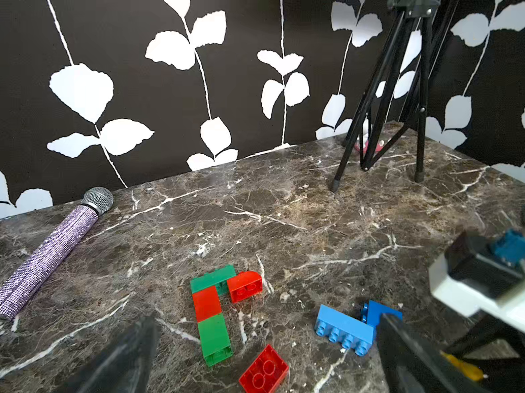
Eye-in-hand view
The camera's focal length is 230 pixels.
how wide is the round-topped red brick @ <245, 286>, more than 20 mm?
yes
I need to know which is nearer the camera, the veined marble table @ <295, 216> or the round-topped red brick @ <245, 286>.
round-topped red brick
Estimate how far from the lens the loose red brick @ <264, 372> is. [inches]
9.8
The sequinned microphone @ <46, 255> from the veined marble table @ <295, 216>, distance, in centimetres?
41.8
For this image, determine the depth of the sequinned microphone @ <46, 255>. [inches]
13.9
